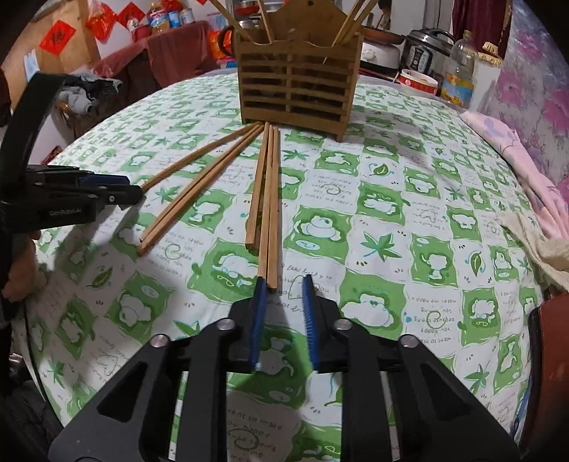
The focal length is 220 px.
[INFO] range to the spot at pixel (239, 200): 17.6 cm
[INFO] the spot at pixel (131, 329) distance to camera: 10.2 cm
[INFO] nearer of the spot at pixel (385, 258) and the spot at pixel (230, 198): the spot at pixel (385, 258)
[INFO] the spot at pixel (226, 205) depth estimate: 17.1 cm
